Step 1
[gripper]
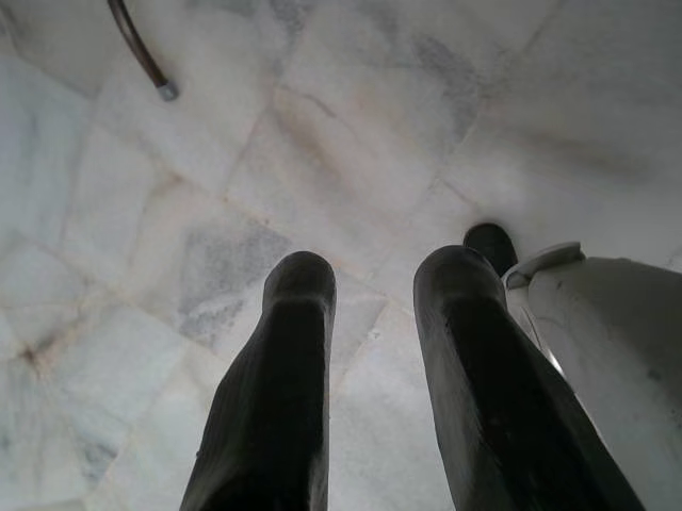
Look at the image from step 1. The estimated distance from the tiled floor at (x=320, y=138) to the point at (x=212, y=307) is 31.7 cm.
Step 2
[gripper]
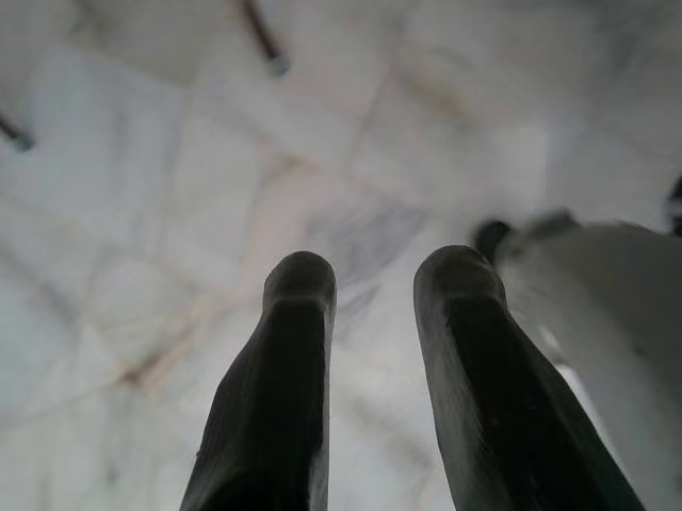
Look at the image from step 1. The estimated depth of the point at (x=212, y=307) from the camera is 70.0 cm.
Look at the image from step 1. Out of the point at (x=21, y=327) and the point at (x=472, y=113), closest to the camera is the point at (x=472, y=113).
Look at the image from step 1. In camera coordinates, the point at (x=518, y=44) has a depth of 55.9 cm.
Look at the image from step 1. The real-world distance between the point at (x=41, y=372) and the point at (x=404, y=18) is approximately 86.8 cm.
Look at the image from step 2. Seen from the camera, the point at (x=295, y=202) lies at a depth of 62.7 cm.
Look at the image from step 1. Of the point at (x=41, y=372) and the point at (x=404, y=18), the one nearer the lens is the point at (x=404, y=18).
